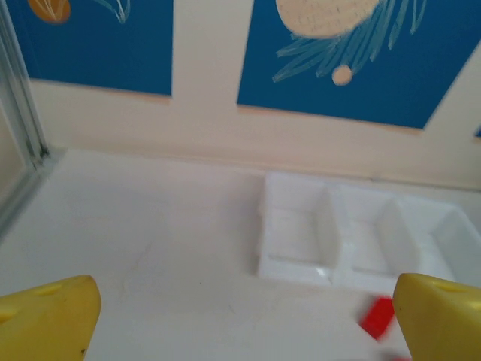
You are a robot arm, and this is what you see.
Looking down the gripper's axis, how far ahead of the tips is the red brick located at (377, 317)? About 21.3 centimeters
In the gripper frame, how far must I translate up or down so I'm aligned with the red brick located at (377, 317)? 27.0 centimeters down
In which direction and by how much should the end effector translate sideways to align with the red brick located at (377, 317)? 18.4 centimeters to the right
